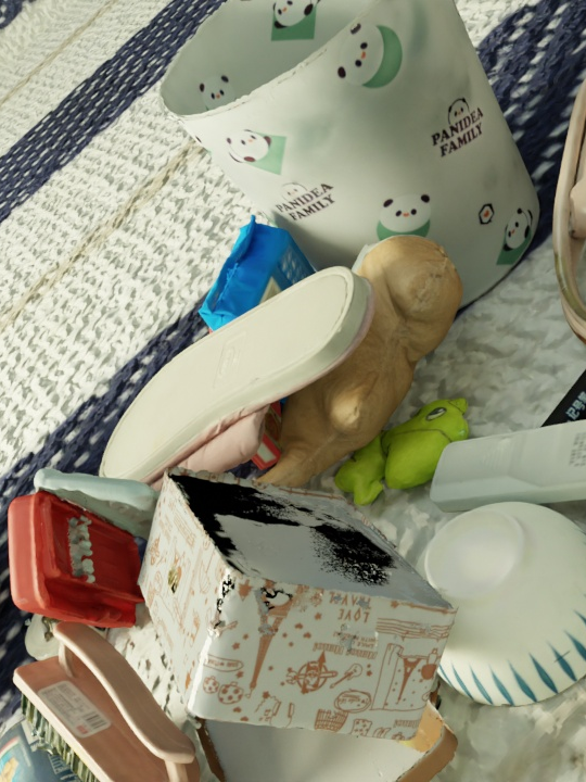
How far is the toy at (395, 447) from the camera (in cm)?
69.6
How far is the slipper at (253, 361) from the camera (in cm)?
70.2
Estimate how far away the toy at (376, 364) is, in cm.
70.9
